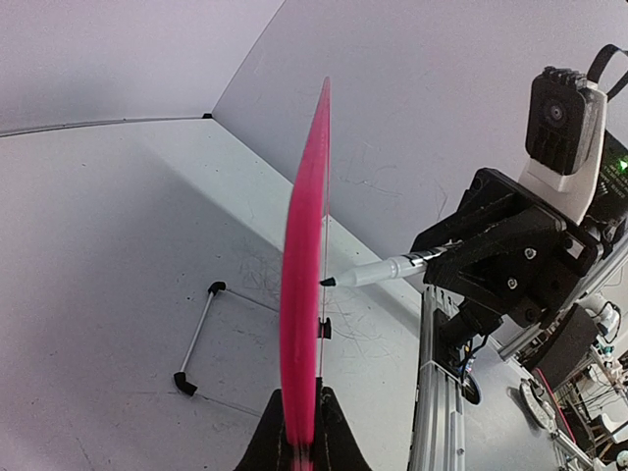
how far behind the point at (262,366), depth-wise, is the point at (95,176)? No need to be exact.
roughly 0.05 meters
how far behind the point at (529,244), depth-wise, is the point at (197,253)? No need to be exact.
roughly 0.28 meters
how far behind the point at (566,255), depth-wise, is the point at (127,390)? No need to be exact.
roughly 0.09 meters
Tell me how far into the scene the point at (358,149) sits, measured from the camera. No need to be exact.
roughly 0.78 meters
